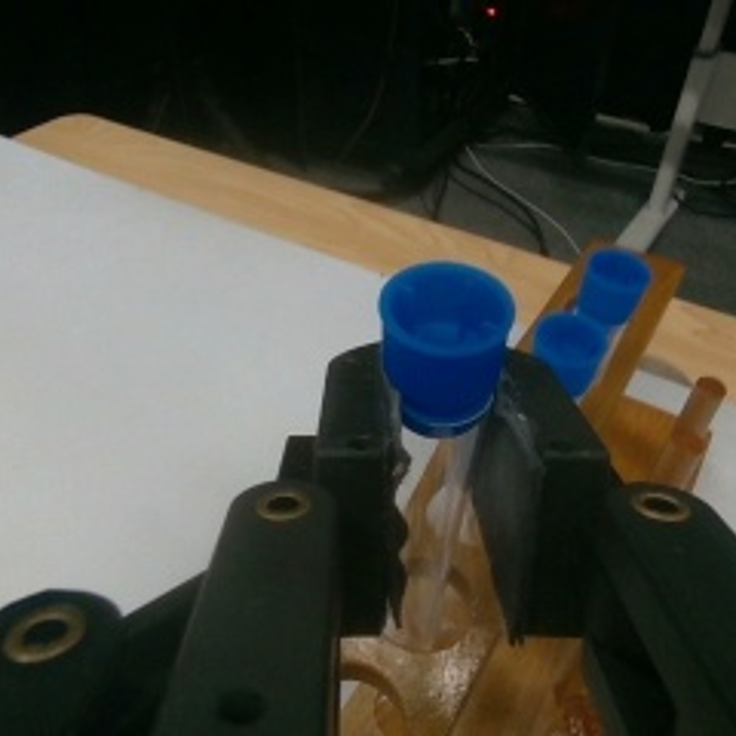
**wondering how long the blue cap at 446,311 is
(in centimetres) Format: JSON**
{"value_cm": 2.0}

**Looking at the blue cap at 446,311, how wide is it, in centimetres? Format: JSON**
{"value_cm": 1.3}

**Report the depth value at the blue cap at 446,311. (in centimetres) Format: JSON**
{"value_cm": 7.6}

